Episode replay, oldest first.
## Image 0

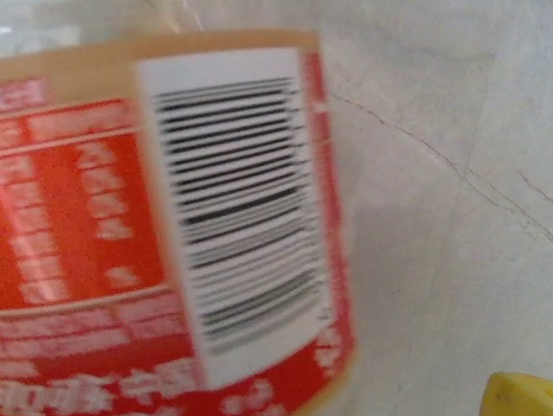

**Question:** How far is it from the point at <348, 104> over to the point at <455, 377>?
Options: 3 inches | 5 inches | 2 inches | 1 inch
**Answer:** 3 inches

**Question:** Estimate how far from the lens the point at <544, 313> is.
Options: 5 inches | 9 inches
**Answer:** 5 inches

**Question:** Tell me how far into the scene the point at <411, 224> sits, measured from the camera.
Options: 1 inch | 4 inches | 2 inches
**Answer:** 4 inches

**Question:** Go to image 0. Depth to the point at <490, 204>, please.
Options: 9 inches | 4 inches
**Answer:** 4 inches

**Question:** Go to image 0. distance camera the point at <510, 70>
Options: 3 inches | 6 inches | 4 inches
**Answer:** 4 inches

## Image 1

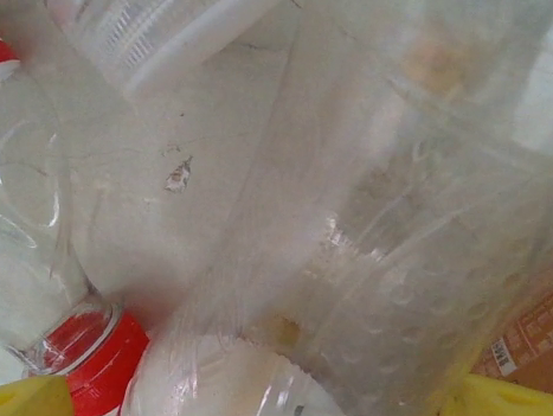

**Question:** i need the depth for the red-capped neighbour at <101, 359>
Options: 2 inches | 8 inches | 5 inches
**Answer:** 5 inches

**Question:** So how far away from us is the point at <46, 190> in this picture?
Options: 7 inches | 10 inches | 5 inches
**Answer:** 5 inches

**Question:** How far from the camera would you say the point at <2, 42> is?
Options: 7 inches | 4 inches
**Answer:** 4 inches

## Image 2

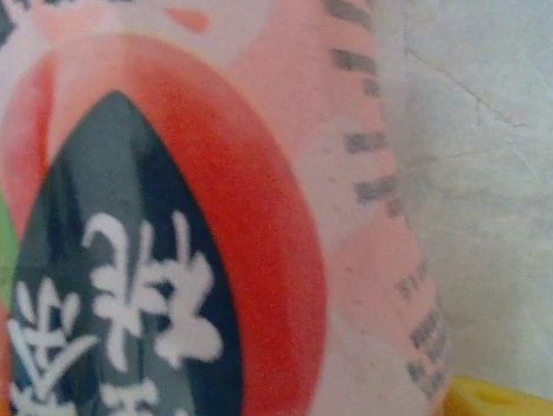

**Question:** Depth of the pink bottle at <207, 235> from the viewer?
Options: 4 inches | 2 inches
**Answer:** 2 inches

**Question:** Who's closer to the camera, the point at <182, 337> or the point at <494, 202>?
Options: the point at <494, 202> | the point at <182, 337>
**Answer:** the point at <182, 337>

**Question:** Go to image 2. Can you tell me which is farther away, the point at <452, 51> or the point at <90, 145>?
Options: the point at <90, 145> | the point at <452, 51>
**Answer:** the point at <452, 51>

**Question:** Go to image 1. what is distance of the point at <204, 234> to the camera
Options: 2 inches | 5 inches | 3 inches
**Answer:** 5 inches

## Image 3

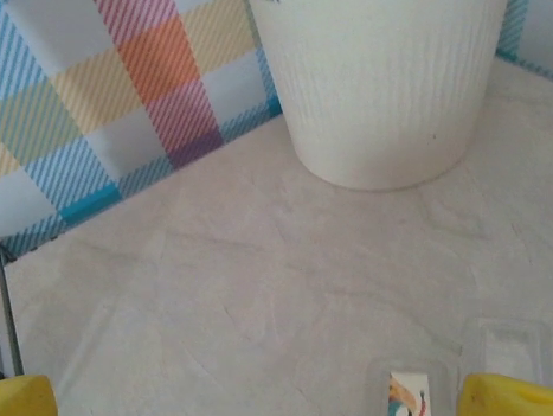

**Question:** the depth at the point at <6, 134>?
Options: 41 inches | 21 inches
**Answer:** 21 inches

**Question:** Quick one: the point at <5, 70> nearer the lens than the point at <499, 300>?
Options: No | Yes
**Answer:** No

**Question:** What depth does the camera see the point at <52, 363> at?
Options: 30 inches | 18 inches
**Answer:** 18 inches

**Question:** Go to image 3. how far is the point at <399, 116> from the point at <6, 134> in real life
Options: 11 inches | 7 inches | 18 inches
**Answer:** 18 inches

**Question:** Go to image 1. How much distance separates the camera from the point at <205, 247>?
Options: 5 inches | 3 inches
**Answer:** 5 inches

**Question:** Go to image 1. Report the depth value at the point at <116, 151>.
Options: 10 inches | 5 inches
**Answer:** 5 inches

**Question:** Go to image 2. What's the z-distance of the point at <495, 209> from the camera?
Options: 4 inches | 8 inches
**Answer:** 4 inches

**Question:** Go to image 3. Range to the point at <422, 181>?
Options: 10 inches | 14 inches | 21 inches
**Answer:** 21 inches

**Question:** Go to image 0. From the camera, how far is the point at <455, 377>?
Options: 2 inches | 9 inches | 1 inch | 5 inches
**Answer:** 5 inches

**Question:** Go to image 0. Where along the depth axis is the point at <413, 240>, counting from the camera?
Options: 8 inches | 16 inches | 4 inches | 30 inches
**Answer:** 4 inches

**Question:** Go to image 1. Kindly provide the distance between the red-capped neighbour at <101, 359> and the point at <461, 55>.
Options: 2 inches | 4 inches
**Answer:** 4 inches

